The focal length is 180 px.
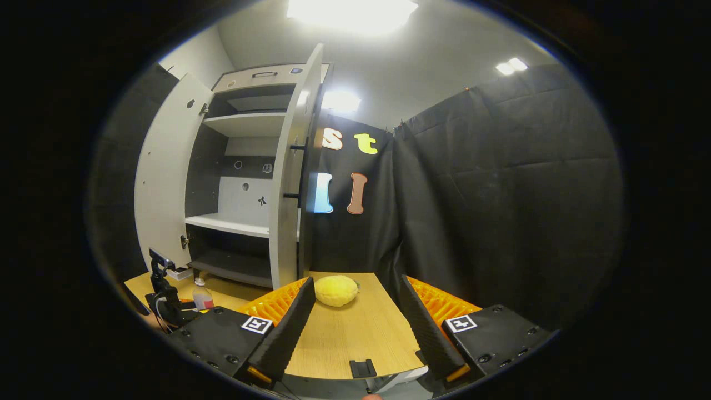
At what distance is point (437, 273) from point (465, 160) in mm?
709

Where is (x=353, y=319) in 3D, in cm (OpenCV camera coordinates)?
(-1.1, 47.9, 51.5)

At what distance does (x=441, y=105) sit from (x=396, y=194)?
0.786 m

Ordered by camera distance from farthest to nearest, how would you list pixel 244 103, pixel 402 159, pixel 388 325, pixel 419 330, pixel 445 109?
1. pixel 402 159
2. pixel 445 109
3. pixel 244 103
4. pixel 388 325
5. pixel 419 330

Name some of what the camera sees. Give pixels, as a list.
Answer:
- bottle (203,294)
- dark bar handle (303,172)

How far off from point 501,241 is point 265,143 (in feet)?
4.030

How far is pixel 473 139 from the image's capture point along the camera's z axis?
2.248ft

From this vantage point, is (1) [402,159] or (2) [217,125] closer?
(2) [217,125]

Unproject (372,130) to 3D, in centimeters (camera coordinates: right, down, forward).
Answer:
(14.1, -69.9, 135.2)

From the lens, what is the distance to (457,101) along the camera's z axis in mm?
739

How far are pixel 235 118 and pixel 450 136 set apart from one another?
1058 millimetres

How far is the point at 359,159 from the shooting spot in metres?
1.197

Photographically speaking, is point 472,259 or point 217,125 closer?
point 217,125

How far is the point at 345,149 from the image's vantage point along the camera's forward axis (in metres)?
1.164

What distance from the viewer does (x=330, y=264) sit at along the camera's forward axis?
3.458 feet

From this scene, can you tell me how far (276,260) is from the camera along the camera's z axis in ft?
0.899

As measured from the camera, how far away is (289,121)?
0.257 m

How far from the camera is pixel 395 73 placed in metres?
1.346
